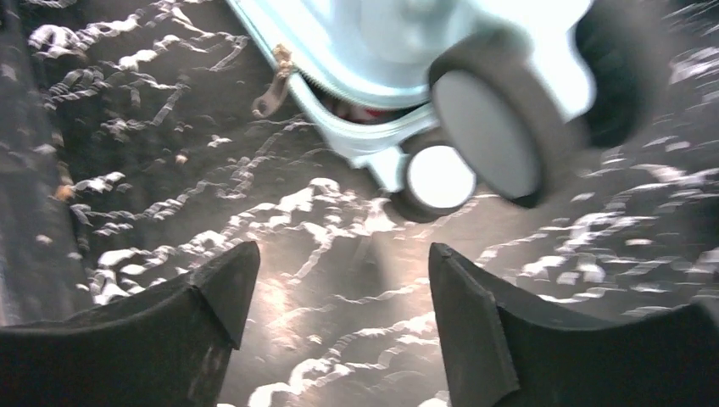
> If a plate must go to the left of both the caster wheel located at x=437, y=177 and the black wheel located at x=617, y=34 in the image, which one must it go beside, the caster wheel located at x=437, y=177 or the black wheel located at x=617, y=34?
The caster wheel
> If I push the black wheel located at x=617, y=34 from its left side, will it move toward the centre or away from the centre of the photo?
Away from the centre
> First claim: the caster wheel located at x=437, y=177 is closer to the camera than the black wheel located at x=617, y=34. Second claim: the black wheel located at x=617, y=34 is closer to the camera than the caster wheel located at x=437, y=177. Which should be rejected, the second claim or the first claim?
The first claim
